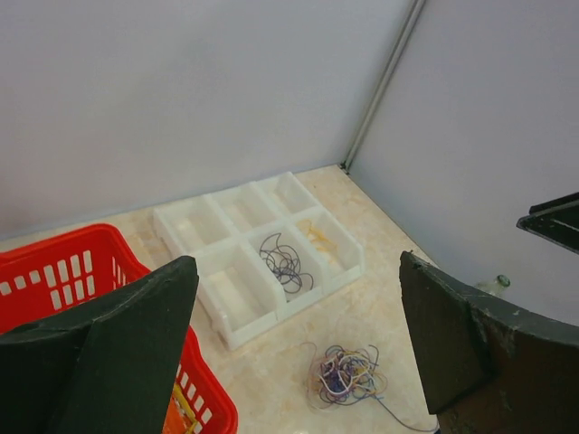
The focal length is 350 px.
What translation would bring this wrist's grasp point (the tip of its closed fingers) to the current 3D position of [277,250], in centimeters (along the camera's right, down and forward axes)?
(-3.9, 5.5, 66.0)

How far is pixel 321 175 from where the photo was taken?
3.594 ft

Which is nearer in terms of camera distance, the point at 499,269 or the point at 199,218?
the point at 199,218

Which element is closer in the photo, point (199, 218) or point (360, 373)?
point (360, 373)

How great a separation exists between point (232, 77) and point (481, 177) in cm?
63.8

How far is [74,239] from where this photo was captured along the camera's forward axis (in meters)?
0.445

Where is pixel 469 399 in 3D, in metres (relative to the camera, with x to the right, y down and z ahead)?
(0.044, 0.045, 0.088)

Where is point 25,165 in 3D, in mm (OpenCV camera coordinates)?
(-474, -91, 617)

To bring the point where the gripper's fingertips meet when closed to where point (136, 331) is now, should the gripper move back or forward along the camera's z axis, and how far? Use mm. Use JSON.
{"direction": "back", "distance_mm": 55}

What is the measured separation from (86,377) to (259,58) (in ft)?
2.494

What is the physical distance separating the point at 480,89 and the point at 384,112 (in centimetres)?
28.5

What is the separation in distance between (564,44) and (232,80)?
660mm

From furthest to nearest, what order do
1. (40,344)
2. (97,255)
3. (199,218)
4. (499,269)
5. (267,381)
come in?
(499,269)
(199,218)
(267,381)
(97,255)
(40,344)

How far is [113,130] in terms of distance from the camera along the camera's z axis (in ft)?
2.181

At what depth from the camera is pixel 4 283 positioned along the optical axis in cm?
42.9

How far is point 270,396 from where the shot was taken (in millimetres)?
602

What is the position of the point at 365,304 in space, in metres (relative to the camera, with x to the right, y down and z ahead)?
(0.159, 0.194, 0.792)

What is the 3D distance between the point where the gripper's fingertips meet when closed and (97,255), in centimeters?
42.2

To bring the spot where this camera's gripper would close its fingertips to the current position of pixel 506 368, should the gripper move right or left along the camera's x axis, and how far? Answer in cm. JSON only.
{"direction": "right", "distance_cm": 4.2}

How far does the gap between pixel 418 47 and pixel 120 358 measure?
102.1 centimetres

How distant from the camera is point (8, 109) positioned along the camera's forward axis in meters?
0.544

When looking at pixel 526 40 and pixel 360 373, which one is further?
pixel 526 40

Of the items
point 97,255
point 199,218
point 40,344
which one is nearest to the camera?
point 40,344

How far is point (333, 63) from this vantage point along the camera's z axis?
869 mm

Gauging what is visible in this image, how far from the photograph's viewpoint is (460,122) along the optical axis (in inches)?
34.49

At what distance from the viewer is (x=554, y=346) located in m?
0.058

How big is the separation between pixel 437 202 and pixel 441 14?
1.554ft
